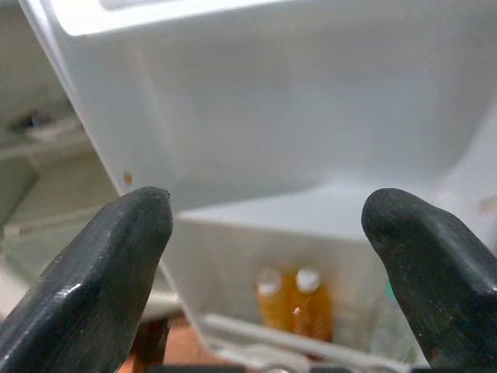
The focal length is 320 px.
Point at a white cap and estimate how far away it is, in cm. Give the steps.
Position in the image: (307, 276)
Edges: (296, 280), (321, 280)
Size in pixels = 321 - 296 = 25 px
Actual size ≈ 3.7 cm
Distance = focal length * actual size / size in pixels = 320 * 3.7 / 25 = 47.4 cm
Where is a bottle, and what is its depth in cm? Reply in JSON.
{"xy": [313, 318], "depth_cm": 49.3}
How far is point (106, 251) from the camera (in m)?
0.063
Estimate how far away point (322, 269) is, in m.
0.464
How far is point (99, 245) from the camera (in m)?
0.064
